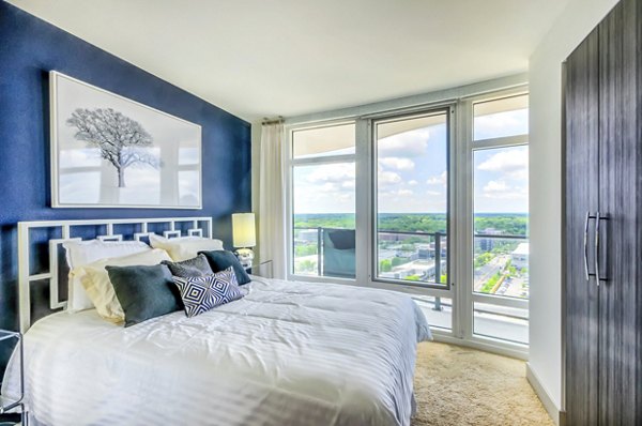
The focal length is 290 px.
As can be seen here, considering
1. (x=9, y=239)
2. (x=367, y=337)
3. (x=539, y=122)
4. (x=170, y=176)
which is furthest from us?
(x=170, y=176)

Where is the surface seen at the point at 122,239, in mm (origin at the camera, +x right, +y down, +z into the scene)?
(-1658, 219, 2463)

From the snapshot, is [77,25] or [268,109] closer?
[77,25]

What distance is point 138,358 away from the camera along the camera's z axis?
139 centimetres

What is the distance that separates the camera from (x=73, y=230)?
2150mm

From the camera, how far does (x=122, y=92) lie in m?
2.49

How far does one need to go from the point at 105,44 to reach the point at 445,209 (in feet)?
11.2

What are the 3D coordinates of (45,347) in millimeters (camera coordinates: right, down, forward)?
(-1501, 731, 1605)

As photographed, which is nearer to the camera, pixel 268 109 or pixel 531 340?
pixel 531 340

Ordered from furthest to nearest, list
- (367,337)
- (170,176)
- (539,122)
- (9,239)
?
(170,176) → (539,122) → (9,239) → (367,337)

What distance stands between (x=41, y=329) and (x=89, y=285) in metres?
0.31

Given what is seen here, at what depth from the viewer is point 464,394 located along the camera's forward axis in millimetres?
2238

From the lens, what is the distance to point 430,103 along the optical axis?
318cm

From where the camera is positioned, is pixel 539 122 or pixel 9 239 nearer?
pixel 9 239

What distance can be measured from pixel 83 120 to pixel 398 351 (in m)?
2.65

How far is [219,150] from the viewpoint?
3678 mm

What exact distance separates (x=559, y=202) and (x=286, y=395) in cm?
202

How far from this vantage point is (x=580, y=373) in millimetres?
1529

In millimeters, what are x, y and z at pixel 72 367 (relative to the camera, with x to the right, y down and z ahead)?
(-1256, 781, 1488)

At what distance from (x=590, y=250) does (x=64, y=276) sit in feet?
10.3

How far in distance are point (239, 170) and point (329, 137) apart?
1.31 m

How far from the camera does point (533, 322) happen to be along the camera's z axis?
7.79 ft

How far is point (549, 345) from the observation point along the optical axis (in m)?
2.08
